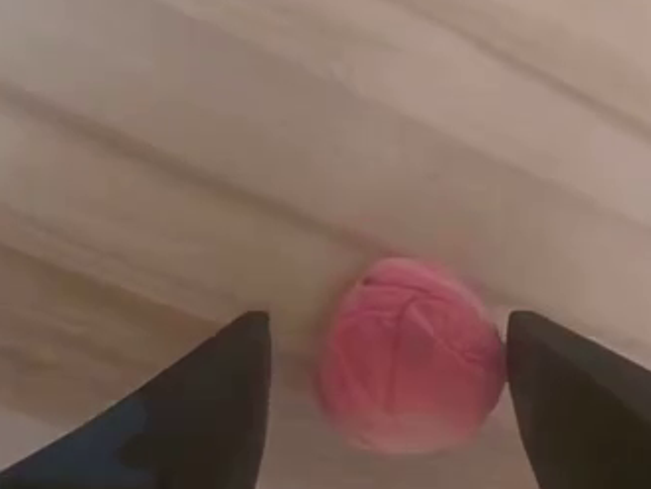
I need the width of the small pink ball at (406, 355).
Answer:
About 33mm
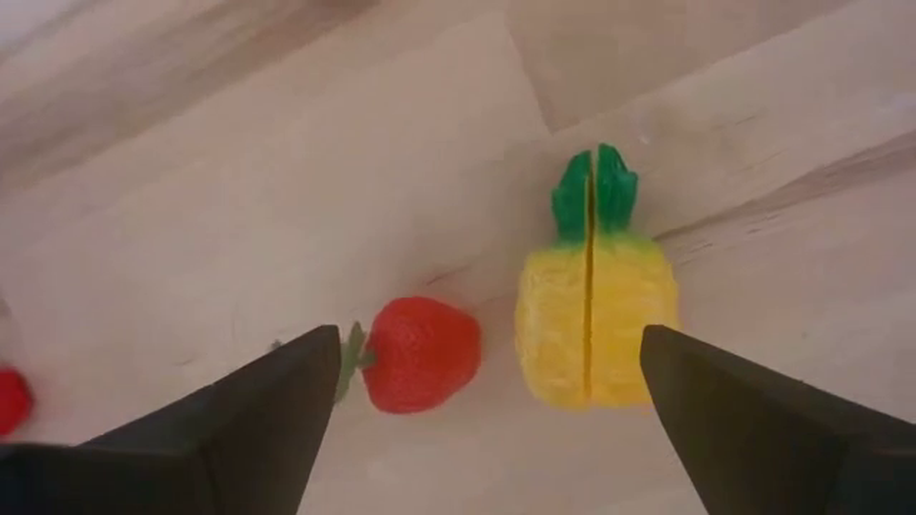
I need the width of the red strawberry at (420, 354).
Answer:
About 40mm
